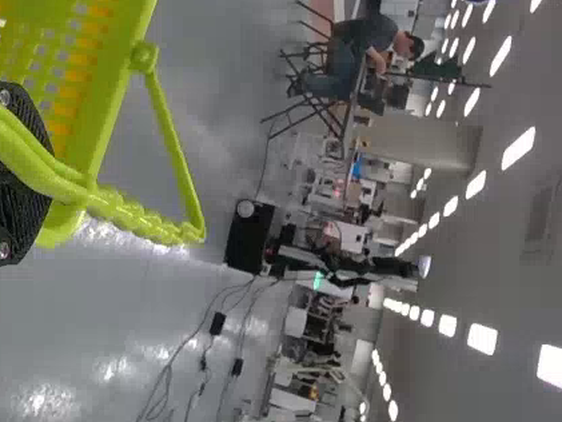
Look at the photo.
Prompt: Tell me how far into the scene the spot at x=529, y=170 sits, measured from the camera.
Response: Around 5.976 m.

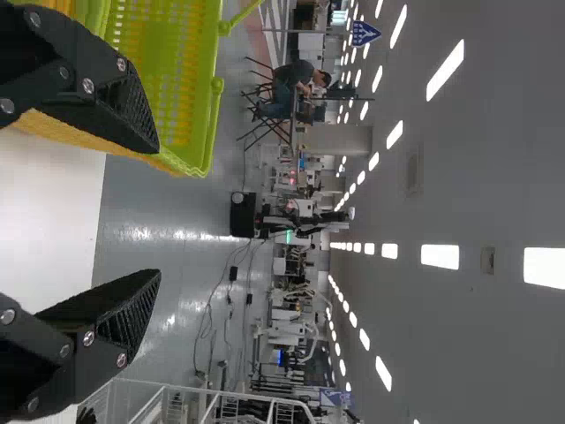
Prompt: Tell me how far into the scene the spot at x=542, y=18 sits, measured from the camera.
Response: Around 2.709 m.

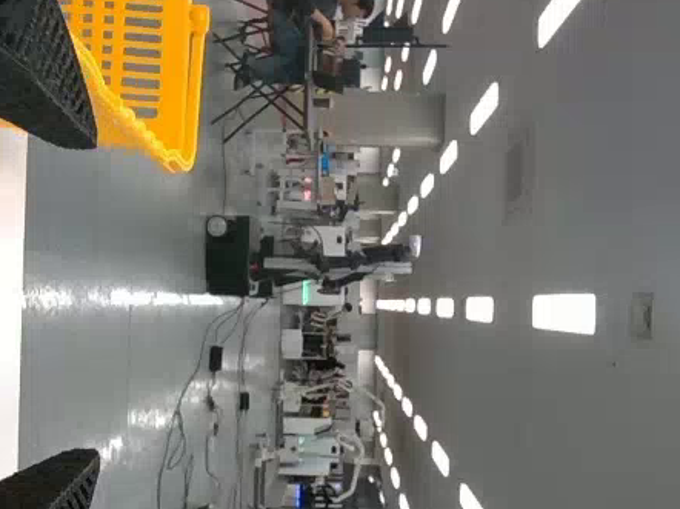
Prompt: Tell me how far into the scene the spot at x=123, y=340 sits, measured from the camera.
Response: Around 2.874 m.

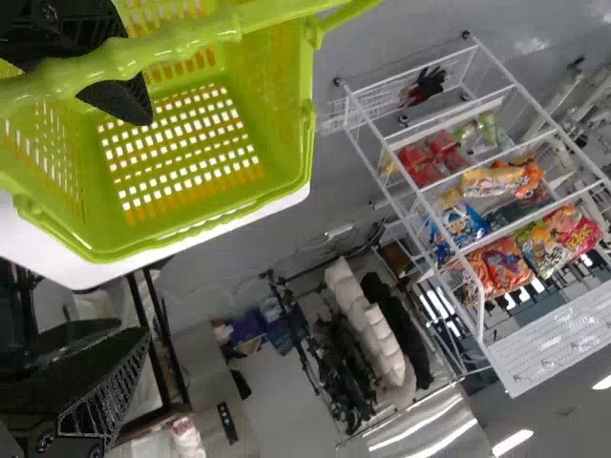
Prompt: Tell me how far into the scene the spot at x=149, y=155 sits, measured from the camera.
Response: Around 0.440 m.

